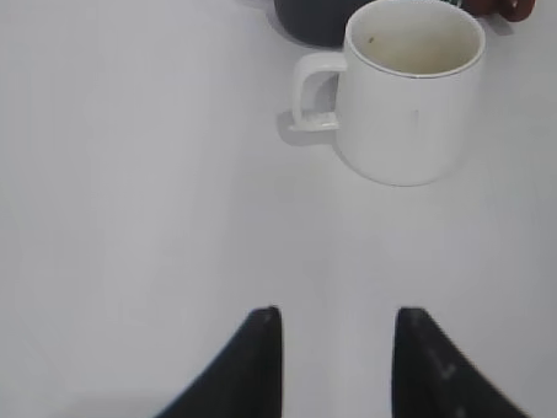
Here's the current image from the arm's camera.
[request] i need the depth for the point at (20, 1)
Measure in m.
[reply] Somewhere near 0.534 m.
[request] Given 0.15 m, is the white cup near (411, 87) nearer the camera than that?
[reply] Nope
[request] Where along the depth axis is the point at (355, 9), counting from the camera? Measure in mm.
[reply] That's 452 mm.
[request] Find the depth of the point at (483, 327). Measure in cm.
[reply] The depth is 31.4 cm.
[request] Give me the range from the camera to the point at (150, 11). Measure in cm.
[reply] Around 52.0 cm.
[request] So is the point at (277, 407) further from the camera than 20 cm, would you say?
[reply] Nope
